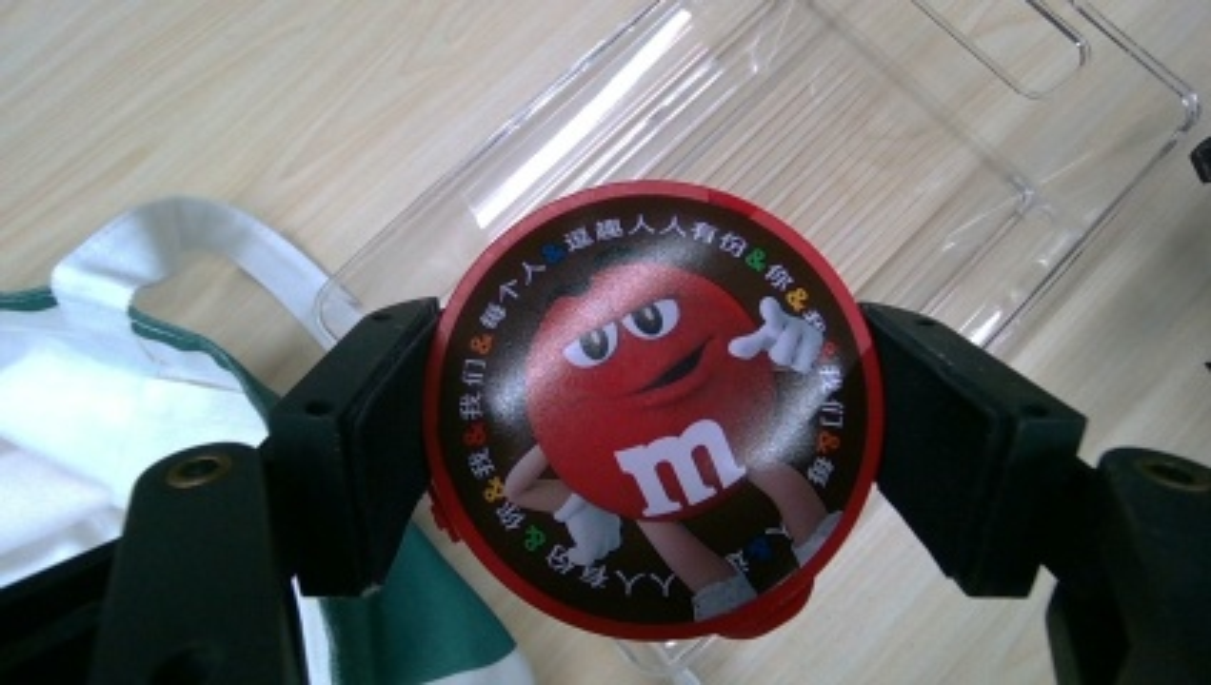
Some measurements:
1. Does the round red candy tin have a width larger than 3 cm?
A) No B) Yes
B
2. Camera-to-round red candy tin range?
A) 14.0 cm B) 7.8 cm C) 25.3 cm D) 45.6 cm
B
